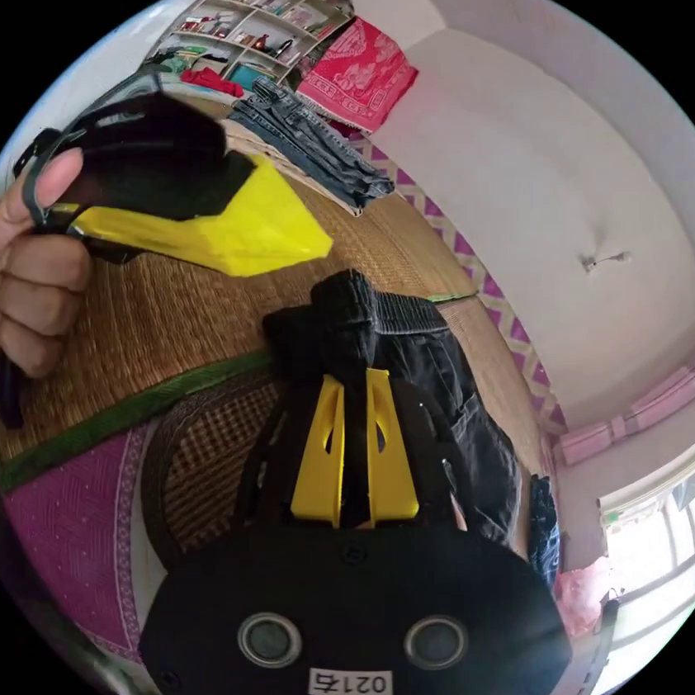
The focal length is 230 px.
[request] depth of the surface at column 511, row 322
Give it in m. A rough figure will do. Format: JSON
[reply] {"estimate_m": 2.7}
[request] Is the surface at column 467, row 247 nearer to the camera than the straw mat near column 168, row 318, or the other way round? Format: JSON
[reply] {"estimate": "straw mat near column 168, row 318"}
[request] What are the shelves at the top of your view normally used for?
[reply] They are normally used for storing and displaying items.
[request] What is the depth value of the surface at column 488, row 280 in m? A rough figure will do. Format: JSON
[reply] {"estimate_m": 2.8}
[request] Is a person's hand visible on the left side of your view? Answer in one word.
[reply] Yes
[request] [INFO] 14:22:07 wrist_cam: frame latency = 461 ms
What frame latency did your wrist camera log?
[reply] 461 ms
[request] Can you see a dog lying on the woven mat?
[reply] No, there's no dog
